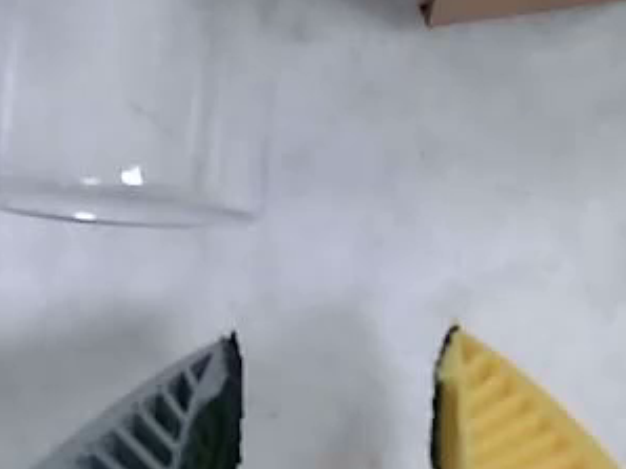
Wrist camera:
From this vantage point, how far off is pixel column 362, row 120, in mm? It's 186 mm away.
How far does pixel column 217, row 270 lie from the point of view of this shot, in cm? Estimated at 18.5 cm.
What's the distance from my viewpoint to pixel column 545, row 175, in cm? 18.2 cm or so.
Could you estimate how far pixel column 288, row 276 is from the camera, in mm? Roughly 183 mm.
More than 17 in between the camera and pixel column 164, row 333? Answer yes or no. No
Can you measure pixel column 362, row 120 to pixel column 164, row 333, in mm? The distance is about 57 mm.
